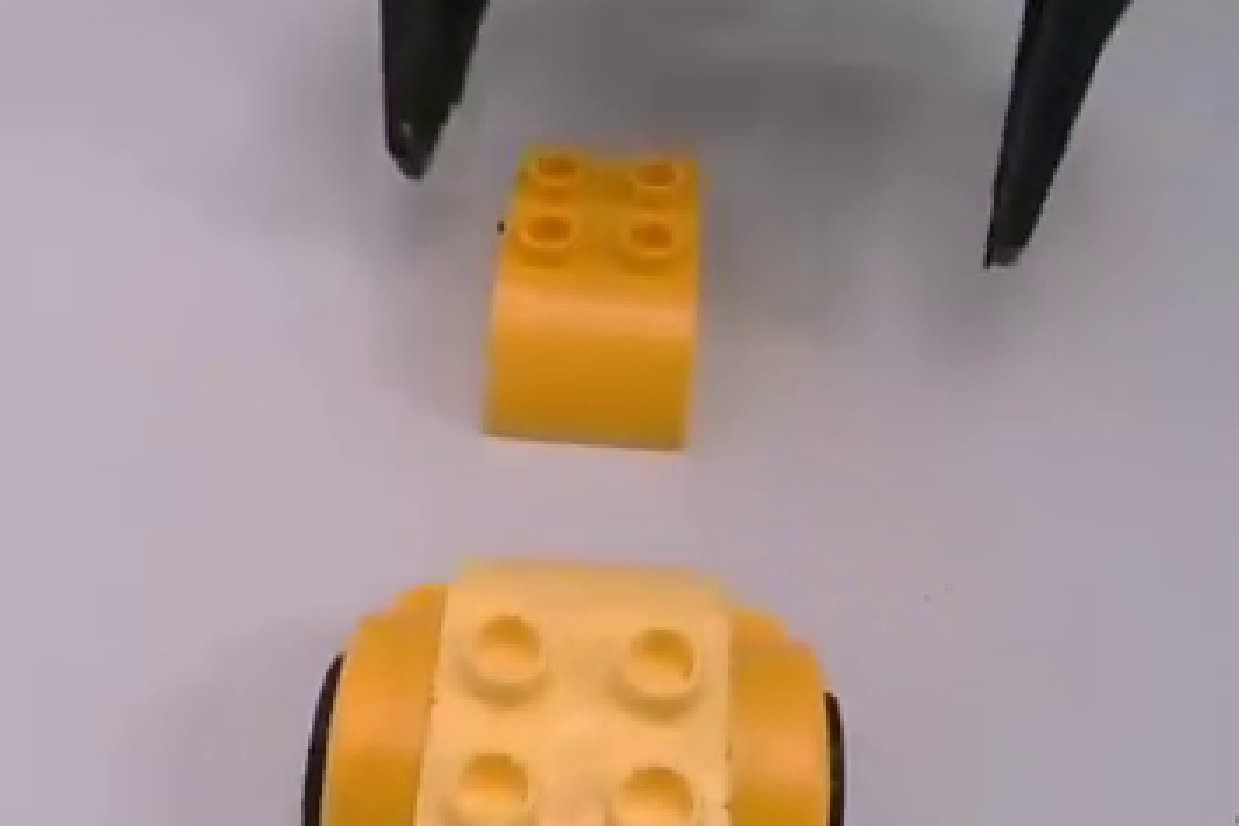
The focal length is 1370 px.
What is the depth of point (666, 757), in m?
0.14
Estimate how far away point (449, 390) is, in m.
0.23
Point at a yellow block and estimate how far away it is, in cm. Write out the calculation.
Position in the image: (593, 330)
Endpoints: (496, 292), (699, 305)
Span in pixels = √((699 − 496)² + (305 − 292)²) = 203 px
True span ≈ 3.1 cm
Depth = focal length × true span / span in pixels = 1370 × 3.1 / 203 = 20.9 cm
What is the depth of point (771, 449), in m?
0.22
